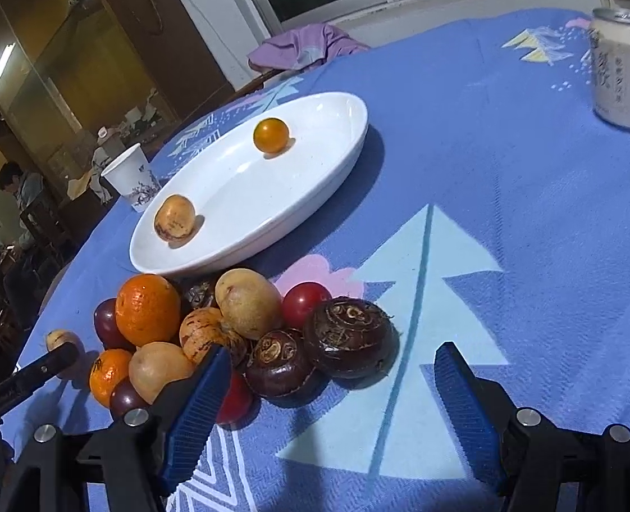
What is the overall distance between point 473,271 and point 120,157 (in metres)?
0.507

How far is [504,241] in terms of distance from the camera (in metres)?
0.169

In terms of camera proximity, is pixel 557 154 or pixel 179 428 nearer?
pixel 179 428

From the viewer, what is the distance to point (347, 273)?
0.206 meters

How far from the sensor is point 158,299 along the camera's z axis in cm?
19.0

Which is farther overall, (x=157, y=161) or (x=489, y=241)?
(x=157, y=161)

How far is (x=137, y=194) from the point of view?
0.445m

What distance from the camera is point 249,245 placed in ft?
0.708

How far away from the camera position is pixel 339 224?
239 millimetres

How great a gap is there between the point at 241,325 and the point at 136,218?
0.369 m

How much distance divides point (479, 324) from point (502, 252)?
0.046 meters

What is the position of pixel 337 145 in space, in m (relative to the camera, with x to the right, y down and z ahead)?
(0.019, -0.099, 0.299)

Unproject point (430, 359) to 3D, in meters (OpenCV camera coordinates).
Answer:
(0.052, 0.047, 0.146)

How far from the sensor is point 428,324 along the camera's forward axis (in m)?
0.159

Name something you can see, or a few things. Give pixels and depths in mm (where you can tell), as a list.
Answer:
- drink can (625, 69)
- brown water chestnut (350, 338)
- plate (333, 168): 218 mm

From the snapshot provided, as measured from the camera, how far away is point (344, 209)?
9.79 inches

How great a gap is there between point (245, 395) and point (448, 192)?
174 millimetres

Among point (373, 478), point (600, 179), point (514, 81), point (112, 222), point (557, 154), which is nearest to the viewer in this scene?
point (373, 478)
